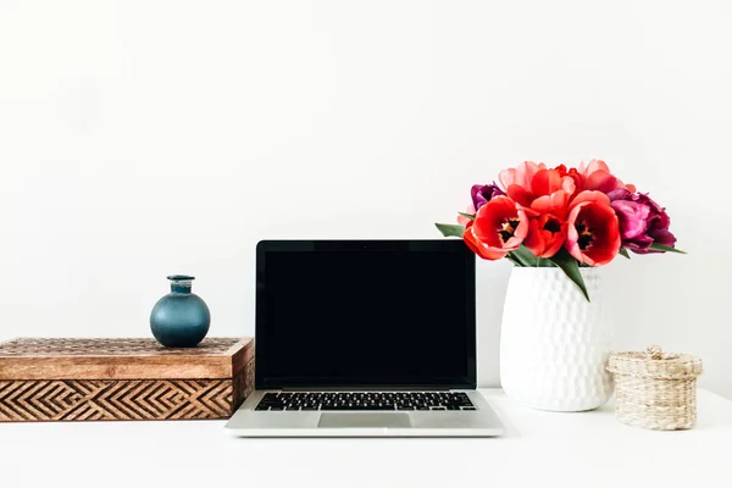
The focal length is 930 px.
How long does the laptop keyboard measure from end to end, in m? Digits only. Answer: 0.28
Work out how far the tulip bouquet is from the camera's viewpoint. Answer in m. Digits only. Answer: 1.20
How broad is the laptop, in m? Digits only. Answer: 0.31
